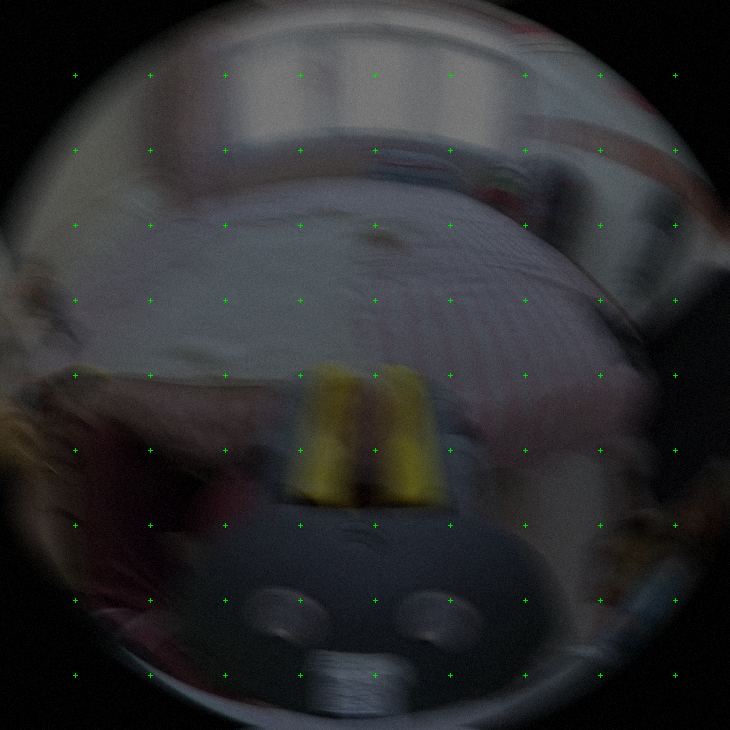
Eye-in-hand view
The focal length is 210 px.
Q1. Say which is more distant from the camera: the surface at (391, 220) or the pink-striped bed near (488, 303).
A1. The surface at (391, 220)

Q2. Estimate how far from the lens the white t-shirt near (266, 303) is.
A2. Roughly 35.3cm

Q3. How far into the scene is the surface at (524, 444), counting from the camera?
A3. Roughly 26.3cm

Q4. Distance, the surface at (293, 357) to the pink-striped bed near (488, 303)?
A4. Roughly 35.2cm

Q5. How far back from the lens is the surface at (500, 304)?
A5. Roughly 34.9cm

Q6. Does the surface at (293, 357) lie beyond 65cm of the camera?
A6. No

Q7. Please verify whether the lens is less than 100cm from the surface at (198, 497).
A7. Yes

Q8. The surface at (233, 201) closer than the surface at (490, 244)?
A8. No

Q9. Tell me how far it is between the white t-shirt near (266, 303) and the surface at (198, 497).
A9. Roughly 71.7cm

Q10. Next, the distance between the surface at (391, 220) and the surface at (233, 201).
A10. Roughly 187.0cm

